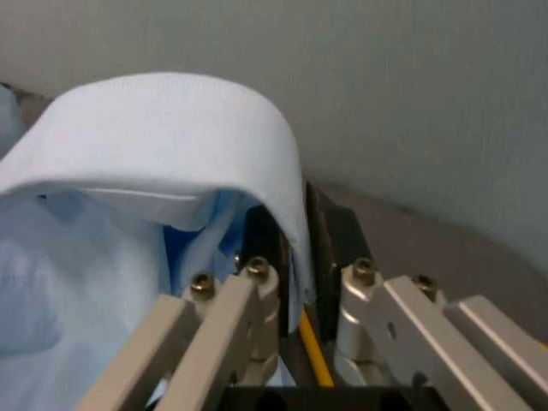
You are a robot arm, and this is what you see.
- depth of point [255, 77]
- 35.2 centimeters.
